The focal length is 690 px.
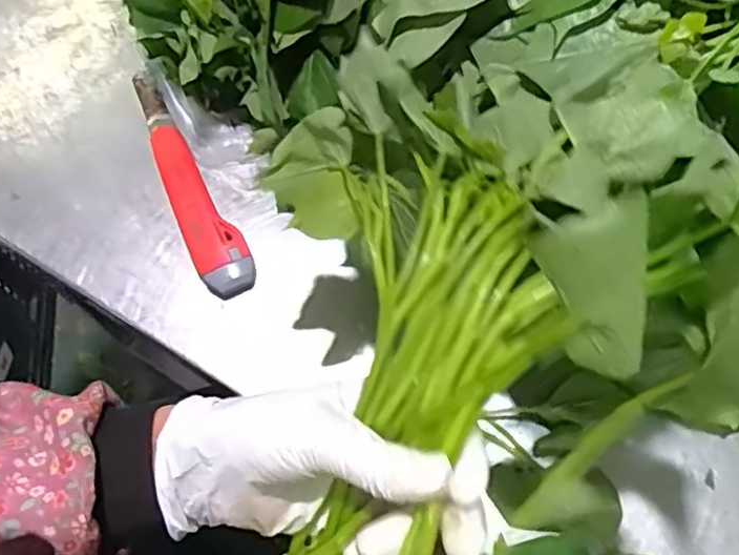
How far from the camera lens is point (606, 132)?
31.3 centimetres

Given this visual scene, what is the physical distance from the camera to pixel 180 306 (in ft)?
1.547

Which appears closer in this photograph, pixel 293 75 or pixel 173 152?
pixel 293 75

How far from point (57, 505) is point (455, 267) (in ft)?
0.640

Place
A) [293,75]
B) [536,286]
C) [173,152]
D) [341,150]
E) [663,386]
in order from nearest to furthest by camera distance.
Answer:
[663,386] → [536,286] → [341,150] → [293,75] → [173,152]

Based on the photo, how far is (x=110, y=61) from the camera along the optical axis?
21.20 inches

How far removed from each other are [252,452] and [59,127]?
0.346 m

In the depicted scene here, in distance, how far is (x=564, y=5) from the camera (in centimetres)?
36.0

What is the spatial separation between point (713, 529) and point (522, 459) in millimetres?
115

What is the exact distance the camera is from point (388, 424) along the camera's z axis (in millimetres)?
296

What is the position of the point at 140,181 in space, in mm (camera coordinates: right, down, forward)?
(-167, -70, 493)

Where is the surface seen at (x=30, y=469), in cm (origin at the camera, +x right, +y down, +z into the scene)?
(-15.2, 8.6, 30.1)

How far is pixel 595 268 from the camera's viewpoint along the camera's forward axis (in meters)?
0.232

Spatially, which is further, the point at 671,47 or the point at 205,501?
the point at 671,47

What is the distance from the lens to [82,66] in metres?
0.533

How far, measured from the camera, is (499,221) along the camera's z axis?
29.4cm

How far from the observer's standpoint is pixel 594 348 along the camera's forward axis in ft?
0.822

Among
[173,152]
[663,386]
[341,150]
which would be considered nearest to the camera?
[663,386]

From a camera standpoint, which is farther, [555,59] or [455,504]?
[555,59]

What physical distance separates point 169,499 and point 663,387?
0.210 m

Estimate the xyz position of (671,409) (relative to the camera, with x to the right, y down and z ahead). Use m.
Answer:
(0.184, 0.081, 0.434)

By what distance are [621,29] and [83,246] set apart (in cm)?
36.8

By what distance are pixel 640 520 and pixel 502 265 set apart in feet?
0.717
